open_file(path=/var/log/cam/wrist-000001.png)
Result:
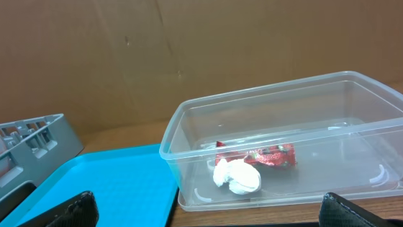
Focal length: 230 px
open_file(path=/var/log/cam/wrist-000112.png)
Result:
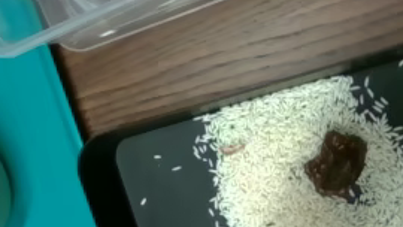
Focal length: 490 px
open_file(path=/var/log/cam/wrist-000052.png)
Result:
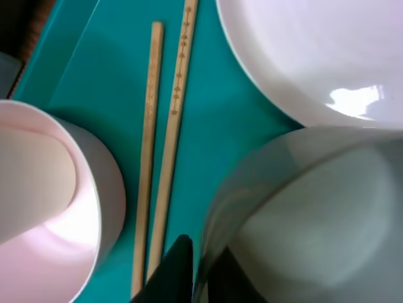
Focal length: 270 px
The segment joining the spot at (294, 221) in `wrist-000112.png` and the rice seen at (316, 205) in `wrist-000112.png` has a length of 0.8 inches.
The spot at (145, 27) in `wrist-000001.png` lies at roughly 22.2 inches from the camera.
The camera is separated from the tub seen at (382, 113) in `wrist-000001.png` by 12.6 inches.
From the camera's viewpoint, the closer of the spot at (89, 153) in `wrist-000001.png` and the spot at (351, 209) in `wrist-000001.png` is the spot at (351, 209) in `wrist-000001.png`.
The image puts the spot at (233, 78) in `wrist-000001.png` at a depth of 23.4 inches.
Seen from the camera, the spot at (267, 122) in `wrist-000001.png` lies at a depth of 17.8 inches.
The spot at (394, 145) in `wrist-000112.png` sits 12.2 inches from the camera.
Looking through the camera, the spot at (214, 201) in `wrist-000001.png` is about 13.0 inches away.
